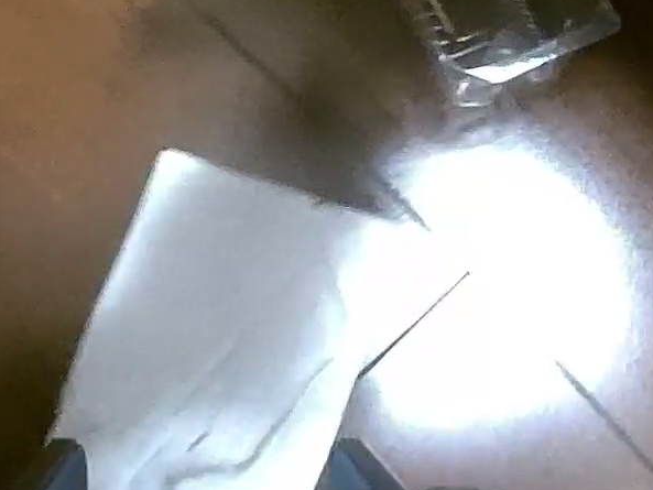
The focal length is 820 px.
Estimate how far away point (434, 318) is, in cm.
25.8
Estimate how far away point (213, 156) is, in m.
0.285
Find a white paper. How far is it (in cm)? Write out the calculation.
Pixel: (247, 300)
Endpoints: (90, 318), (340, 421)
Size in pixels = √((340 - 90)² + (421 - 318)²) = 270 px
Actual size ≈ 9.1 cm
Depth = focal length · actual size / size in pixels = 820 · 9.1 / 270 = 27.6 cm
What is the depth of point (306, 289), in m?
0.268
